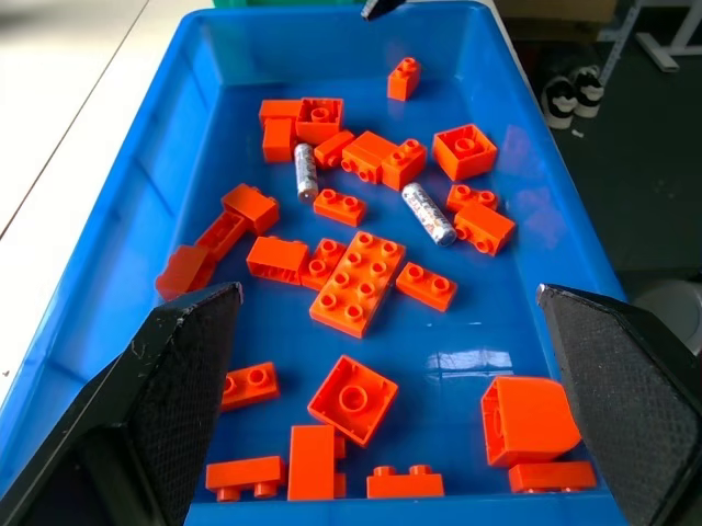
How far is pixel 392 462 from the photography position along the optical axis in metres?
0.18

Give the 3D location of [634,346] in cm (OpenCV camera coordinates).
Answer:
(4.4, 1.3, 6.7)

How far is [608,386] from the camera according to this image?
73 millimetres

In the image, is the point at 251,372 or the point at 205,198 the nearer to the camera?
the point at 251,372

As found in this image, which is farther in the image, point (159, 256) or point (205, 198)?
point (205, 198)

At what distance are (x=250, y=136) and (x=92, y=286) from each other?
0.555ft

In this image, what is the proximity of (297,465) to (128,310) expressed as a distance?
10.7 centimetres

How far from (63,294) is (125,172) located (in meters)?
0.07

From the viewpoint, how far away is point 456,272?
238 mm

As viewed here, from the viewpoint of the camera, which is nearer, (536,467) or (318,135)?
(536,467)

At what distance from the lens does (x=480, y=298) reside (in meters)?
0.23

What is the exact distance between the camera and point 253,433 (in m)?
0.19

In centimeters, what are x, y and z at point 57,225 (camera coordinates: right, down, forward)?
(-17.7, -2.5, 26.0)

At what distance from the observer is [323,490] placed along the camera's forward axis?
16.2cm

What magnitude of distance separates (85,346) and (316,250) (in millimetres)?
117

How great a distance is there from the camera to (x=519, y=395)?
0.552ft

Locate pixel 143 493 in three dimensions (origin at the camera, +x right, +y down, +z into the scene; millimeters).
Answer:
(-29, 32, 61)

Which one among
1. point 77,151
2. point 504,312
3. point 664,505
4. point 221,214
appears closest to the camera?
point 664,505

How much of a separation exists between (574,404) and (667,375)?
27mm

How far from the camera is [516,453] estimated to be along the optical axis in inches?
6.31

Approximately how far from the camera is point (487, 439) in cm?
18.3

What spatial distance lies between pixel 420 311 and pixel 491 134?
135mm

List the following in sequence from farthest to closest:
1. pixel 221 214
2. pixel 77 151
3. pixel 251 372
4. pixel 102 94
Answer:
pixel 102 94 > pixel 77 151 > pixel 221 214 > pixel 251 372
